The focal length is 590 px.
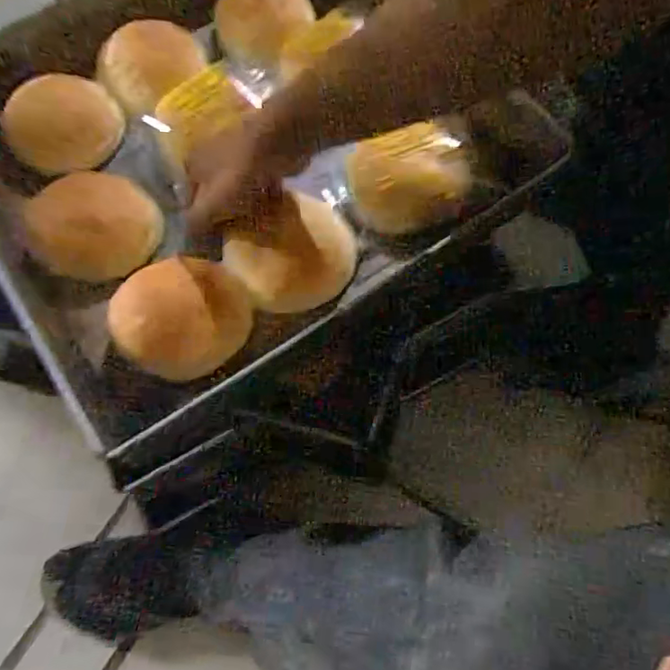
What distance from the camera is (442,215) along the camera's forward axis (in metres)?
0.482

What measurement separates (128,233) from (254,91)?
16.7 cm

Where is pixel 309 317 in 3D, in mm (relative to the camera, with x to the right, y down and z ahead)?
(-20, -14, 465)

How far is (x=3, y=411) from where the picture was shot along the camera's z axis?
2.920 feet

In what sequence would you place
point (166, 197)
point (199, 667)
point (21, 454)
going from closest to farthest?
1. point (166, 197)
2. point (199, 667)
3. point (21, 454)

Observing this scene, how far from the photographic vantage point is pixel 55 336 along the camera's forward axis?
0.420 meters

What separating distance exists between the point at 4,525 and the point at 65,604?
266 millimetres

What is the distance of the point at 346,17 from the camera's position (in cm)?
53.8

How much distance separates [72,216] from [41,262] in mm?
45

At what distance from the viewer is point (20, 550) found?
0.791 meters

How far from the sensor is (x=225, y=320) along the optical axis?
44.9 centimetres

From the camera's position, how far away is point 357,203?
484 mm

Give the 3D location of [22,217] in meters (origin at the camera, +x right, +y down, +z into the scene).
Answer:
(-0.250, -0.094, 0.473)

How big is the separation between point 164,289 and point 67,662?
0.457 meters

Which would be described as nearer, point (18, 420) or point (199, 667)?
point (199, 667)

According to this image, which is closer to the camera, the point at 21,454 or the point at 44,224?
the point at 44,224

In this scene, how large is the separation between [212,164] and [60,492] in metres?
0.628

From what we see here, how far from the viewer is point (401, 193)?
0.482 meters

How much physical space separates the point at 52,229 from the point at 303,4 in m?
0.320

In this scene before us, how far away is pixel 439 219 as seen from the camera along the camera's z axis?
48.3 centimetres

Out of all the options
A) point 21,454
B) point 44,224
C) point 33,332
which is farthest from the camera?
point 21,454

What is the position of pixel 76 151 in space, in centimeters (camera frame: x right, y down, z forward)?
(-23.6, -16.8, 54.1)

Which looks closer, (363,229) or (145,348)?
(145,348)
